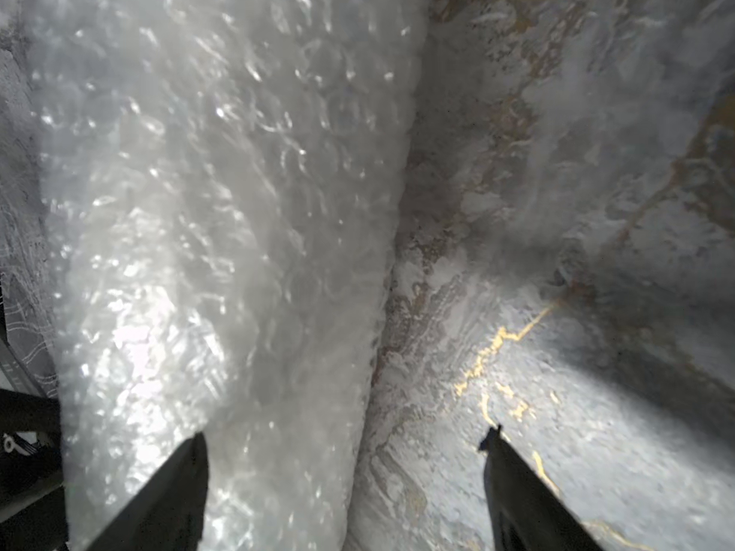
Tell me if the bubble wrap at 227,20 is further right than the fingers.
Answer: nope
How big a vertical shift, in the gripper's frame, aims the gripper at the bubble wrap at 227,20 in mm?
Answer: Offset is 88 mm up.
How far should I advance the hand so its fingertips are level with the bubble wrap at 227,20 in mm?
Answer: That'd be 29 mm.
